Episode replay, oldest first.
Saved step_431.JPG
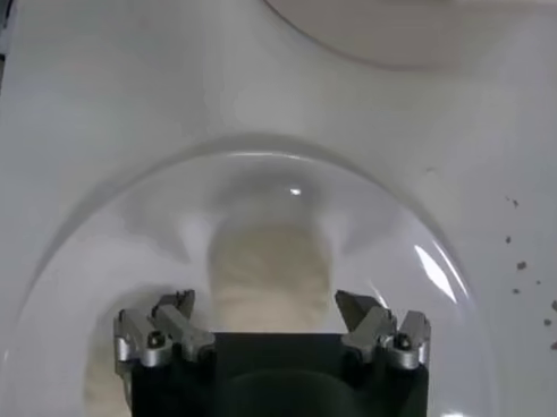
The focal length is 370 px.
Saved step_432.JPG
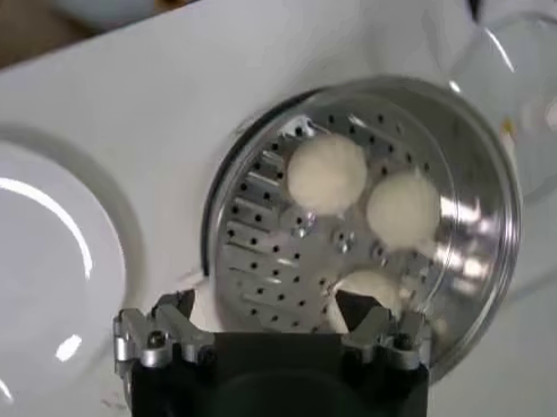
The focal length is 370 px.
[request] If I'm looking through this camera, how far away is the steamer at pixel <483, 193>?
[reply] 39.2 cm
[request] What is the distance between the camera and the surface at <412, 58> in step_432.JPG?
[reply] 54.5 cm
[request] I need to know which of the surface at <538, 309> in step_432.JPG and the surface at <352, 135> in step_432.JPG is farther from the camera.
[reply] the surface at <538, 309> in step_432.JPG
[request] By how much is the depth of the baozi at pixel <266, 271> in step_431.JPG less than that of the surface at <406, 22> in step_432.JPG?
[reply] 26.8 cm
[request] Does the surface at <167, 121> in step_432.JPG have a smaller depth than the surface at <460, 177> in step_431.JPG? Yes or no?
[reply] no
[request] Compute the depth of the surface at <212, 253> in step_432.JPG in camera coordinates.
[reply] 30.1 cm
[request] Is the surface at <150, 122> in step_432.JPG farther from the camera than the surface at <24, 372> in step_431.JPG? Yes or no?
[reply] yes
